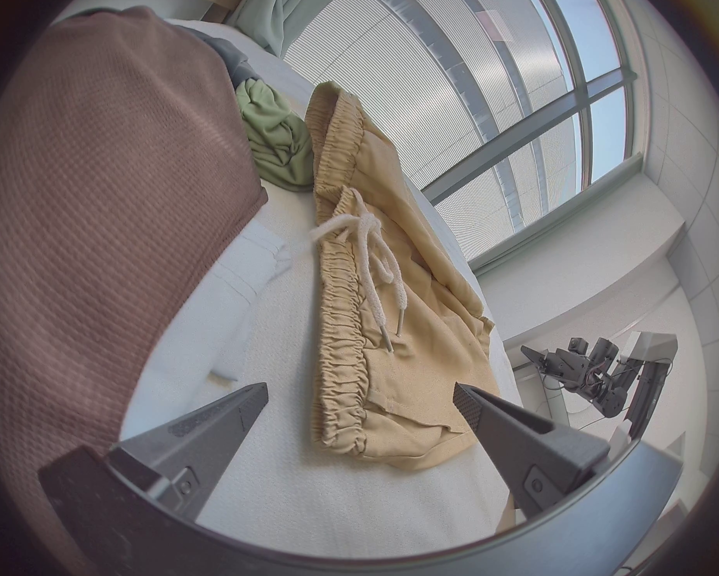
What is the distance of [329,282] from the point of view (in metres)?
0.13

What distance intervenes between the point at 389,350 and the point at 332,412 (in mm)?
62

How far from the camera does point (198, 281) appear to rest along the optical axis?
6.5cm

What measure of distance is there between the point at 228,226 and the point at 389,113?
129.4cm

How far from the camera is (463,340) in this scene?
258mm

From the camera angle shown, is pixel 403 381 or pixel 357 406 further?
pixel 403 381

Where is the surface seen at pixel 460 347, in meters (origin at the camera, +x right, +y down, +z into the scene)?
(0.132, 0.077, 0.241)

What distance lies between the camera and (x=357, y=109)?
146 mm

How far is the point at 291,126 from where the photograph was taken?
143mm

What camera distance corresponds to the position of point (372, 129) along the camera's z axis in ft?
0.50

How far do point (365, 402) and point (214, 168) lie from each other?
0.14 meters

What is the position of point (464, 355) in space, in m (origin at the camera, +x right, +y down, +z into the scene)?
(0.138, 0.088, 0.239)

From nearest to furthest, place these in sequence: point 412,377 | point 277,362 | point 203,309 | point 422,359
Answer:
point 203,309, point 277,362, point 412,377, point 422,359

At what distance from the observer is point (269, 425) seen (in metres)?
0.07

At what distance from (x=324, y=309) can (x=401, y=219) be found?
0.11 m

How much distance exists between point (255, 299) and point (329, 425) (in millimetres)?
70

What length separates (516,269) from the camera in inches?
68.77

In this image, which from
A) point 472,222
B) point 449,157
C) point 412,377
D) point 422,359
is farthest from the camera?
point 472,222

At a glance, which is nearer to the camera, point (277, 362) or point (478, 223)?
point (277, 362)

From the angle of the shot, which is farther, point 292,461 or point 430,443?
point 430,443

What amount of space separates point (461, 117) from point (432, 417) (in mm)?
1536

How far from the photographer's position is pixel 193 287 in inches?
2.46

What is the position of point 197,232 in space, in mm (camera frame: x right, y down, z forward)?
(-62, -22, 63)
